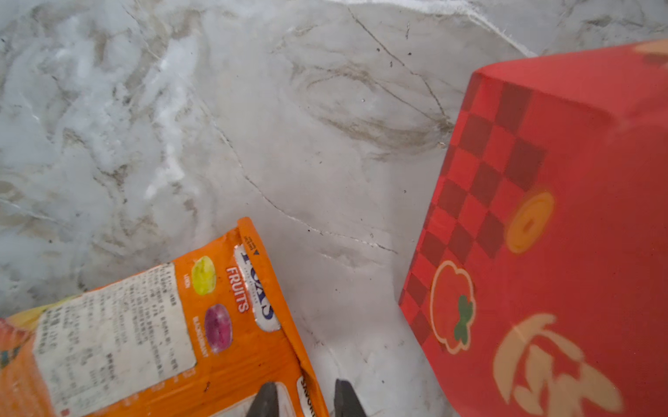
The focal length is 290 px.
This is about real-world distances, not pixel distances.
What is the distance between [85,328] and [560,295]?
170 mm

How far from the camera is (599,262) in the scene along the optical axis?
0.068m

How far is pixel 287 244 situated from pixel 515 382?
11.7 centimetres

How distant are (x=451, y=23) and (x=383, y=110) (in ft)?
0.301

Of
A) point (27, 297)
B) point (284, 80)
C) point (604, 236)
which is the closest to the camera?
point (604, 236)

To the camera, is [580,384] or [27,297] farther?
[27,297]

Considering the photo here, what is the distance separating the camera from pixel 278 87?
198 millimetres

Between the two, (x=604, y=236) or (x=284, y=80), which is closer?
(x=604, y=236)

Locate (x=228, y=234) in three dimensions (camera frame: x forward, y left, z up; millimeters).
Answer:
(147, 55, -13)

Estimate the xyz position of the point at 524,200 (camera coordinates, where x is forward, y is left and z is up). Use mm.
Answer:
(89, -53, 1)

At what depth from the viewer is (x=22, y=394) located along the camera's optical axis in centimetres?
10.5

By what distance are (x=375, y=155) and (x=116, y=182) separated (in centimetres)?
15.6

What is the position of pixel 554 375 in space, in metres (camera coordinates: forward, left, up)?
(0.076, -0.055, -0.040)

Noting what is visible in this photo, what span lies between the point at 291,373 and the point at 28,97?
8.47 inches

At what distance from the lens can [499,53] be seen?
0.237 m

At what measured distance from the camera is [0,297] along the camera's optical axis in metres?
0.134

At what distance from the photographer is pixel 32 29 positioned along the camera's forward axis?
0.592ft

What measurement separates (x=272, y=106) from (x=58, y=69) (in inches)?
5.27

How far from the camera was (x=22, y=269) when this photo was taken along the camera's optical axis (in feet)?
0.457

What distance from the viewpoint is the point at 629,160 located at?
2.52 inches

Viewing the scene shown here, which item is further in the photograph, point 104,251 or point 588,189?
point 104,251

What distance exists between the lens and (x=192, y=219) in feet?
0.533

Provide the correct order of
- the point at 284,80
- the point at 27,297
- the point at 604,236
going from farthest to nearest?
1. the point at 284,80
2. the point at 27,297
3. the point at 604,236
